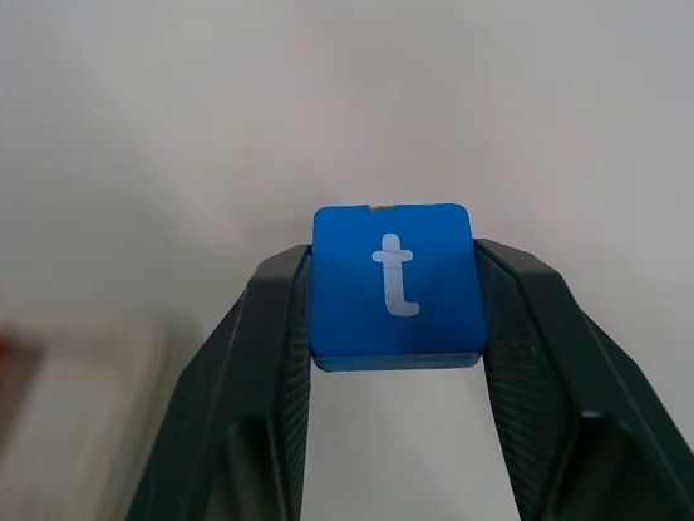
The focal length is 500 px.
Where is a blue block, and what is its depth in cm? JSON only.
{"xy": [397, 301], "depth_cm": 9.3}
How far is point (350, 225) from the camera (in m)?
0.104
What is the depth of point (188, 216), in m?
0.146
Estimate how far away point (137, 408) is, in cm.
11.6
